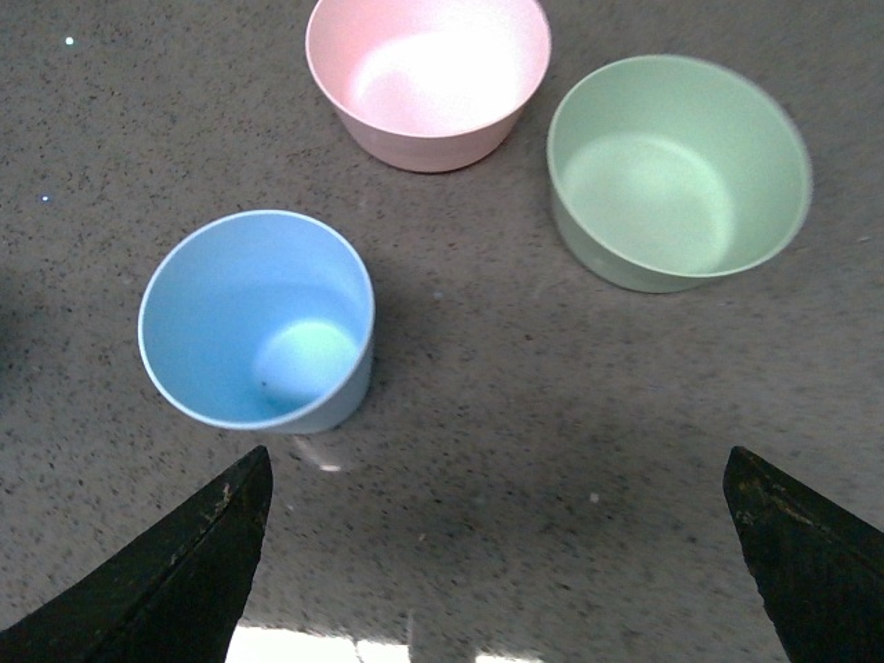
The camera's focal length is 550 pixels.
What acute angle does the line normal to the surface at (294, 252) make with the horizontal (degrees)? 5
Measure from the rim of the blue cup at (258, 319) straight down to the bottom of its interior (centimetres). 7.9
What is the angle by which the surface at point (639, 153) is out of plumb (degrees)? 71
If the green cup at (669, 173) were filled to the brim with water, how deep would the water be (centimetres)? 4.5
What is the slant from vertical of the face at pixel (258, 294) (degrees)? 5
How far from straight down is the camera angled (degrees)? 20
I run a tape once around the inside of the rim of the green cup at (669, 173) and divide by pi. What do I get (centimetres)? 11.1
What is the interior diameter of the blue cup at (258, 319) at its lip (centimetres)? 7.2
